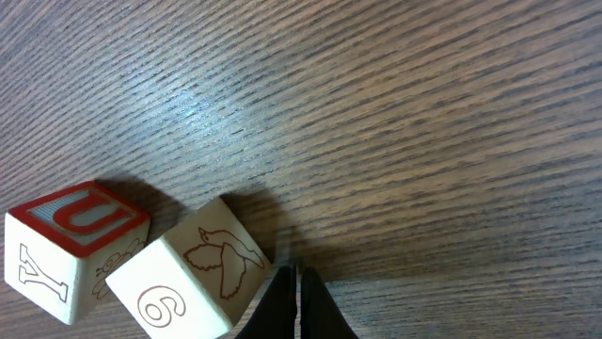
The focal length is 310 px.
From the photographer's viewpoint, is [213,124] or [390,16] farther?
[213,124]

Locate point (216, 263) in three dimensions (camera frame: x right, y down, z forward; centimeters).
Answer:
(-2.3, 2.7, 8.6)

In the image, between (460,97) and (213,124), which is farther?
(213,124)

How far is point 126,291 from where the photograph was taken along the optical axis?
0.08m

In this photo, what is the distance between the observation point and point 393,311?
0.10 metres

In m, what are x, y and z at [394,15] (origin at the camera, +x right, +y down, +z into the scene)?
(0.023, -0.037, 0.072)

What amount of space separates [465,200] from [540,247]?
22mm

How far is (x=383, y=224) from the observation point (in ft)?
0.29

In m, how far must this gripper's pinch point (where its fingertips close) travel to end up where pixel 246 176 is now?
0.04

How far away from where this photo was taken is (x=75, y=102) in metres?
0.11

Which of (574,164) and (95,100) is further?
(95,100)

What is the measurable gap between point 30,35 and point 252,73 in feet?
0.28

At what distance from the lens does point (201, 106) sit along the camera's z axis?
3.73 inches

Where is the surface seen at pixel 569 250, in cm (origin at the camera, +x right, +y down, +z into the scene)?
(6.8, 2.1, 7.6)

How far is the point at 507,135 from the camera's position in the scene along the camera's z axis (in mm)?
73

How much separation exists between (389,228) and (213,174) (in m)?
0.06

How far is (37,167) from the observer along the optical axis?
125mm

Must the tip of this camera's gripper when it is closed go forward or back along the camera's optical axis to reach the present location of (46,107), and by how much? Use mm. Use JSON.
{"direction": "forward", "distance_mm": 19}

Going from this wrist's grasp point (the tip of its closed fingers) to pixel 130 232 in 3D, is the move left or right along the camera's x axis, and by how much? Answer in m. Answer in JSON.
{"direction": "left", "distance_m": 0.057}

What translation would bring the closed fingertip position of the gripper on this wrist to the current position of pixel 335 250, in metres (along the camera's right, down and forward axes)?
(0.012, -0.009, 0.001)

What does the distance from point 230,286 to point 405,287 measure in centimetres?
5.2

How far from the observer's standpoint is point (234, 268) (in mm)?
90

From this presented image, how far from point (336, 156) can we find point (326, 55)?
0.03 m

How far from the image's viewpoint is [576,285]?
78 mm

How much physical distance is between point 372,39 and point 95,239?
0.10 m
